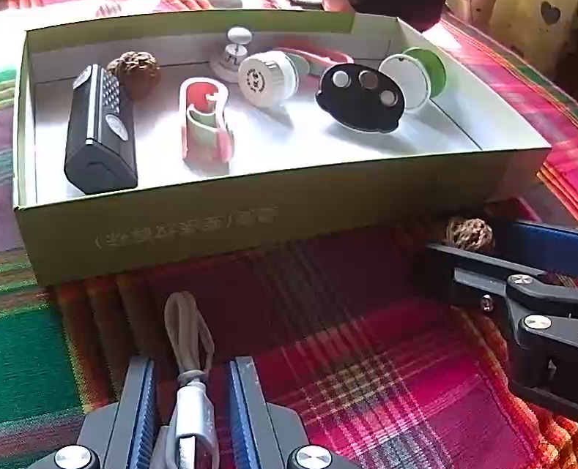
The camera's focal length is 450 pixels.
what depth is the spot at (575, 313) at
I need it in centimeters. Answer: 10.4
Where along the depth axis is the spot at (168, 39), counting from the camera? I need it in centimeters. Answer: 23.2
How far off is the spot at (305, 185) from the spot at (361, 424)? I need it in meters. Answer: 0.077
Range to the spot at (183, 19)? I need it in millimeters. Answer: 228
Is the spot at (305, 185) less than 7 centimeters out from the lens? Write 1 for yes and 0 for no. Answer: 0
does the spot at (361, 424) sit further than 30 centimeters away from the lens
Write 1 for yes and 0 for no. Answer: 0
